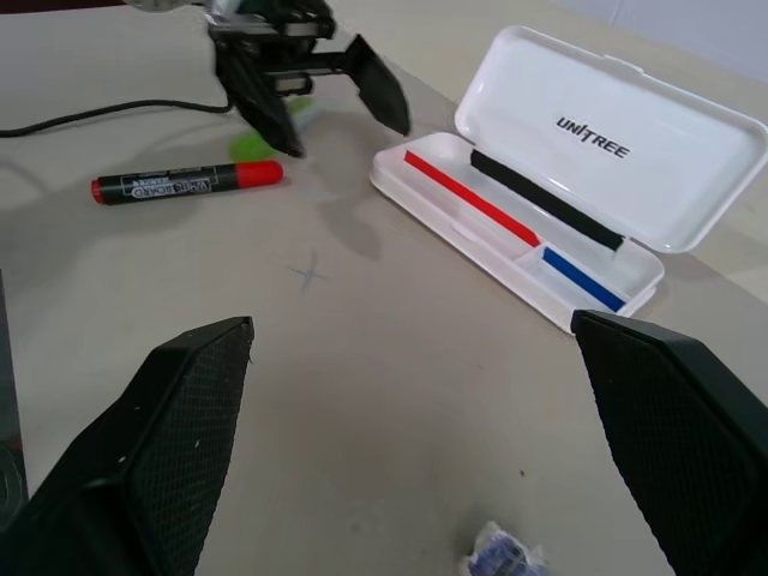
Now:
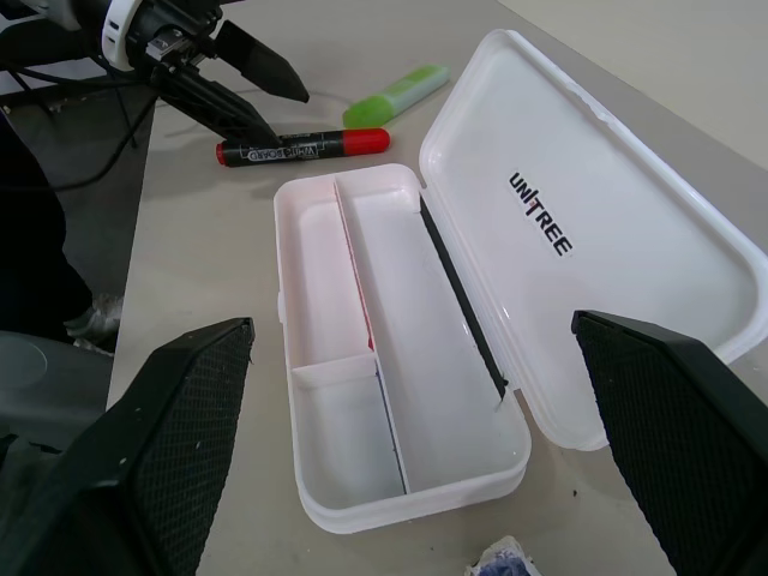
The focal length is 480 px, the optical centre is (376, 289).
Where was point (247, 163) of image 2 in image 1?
[131, 200]
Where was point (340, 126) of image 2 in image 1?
[228, 159]
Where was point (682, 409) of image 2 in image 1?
on the gripper
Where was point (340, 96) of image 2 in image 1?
[216, 126]
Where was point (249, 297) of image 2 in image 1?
hidden
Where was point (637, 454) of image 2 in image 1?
on the gripper
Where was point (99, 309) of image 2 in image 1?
out of view
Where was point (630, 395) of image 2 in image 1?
on the gripper
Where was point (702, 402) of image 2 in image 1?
on the gripper
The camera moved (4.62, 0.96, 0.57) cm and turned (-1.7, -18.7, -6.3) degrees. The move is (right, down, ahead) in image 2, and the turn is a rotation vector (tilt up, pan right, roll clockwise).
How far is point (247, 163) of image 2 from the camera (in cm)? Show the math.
Match in image 1: (131, 200)
Lens distortion: small
Without the rotation = (131, 200) rotated by (1.7, 18.7, 6.3) degrees = (315, 179)
Disparity in x = 315 - 247 = 68 px
Pixels from centre = 315 - 376 = -61 px
Depth = (focal length · move right - pixels from centre · move ahead) / disparity = (480 · 4.62 - (-61) · 0.57) / 68 = (2217.6 - (-34.77)) / 68 = 2252.37 / 68 = 33.1 cm
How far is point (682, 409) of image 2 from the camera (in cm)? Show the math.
Match in image 1: it moves with the camera, so can't triangulate
Depth ≈ 6.8 cm
